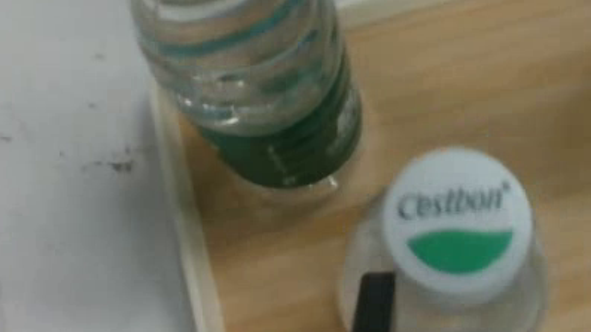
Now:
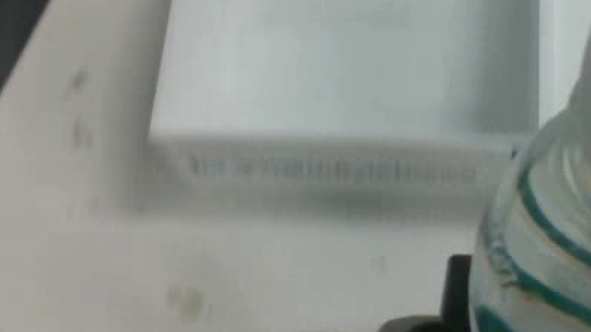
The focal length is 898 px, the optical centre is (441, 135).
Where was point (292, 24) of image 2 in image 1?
out of view
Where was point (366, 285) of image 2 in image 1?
out of view
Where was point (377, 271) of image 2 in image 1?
out of view
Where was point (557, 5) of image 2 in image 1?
out of view
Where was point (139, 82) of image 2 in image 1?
out of view
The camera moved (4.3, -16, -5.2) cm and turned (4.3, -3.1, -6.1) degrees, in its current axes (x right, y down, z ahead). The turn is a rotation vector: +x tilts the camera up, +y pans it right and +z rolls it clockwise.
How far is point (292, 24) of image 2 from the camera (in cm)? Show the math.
Match in image 1: out of view, so can't triangulate
Depth by eye ≈ 54.0 cm
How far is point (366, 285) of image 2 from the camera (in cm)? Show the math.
Match in image 1: out of view, so can't triangulate
Depth by eye ≈ 47.4 cm
